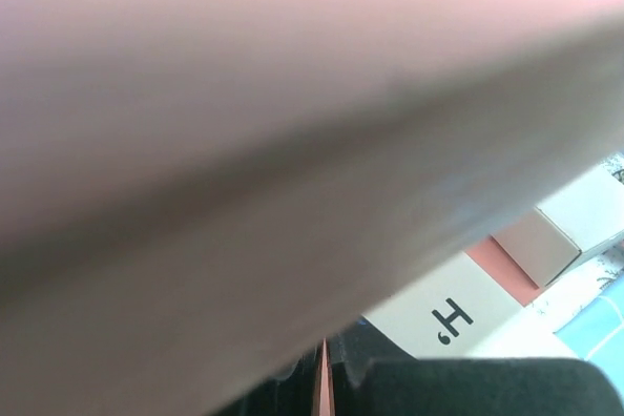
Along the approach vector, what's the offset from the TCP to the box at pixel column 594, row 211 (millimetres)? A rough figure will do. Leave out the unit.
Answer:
48
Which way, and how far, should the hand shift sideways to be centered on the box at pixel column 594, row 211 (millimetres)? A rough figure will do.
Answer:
124 to the right
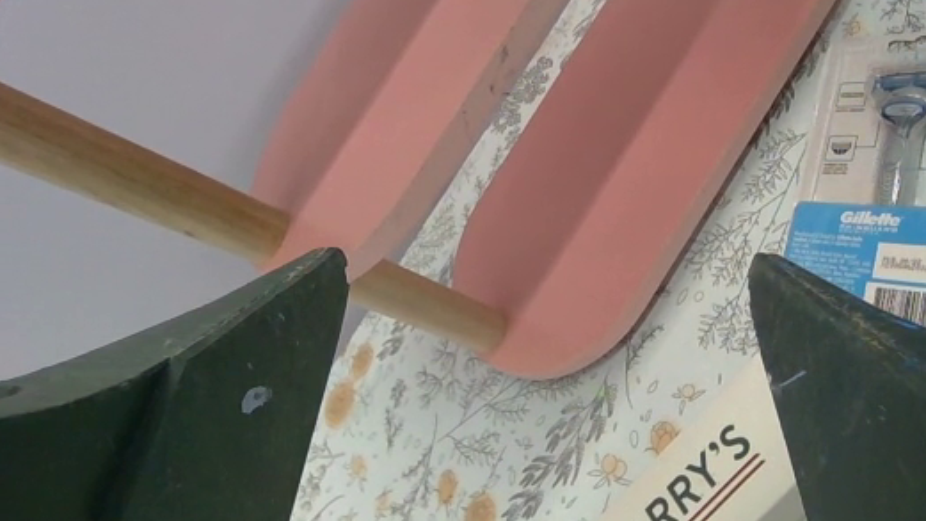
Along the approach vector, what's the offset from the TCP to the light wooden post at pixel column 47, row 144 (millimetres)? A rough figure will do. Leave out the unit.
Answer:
98
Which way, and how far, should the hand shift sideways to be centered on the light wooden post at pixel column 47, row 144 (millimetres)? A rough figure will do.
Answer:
194 to the left
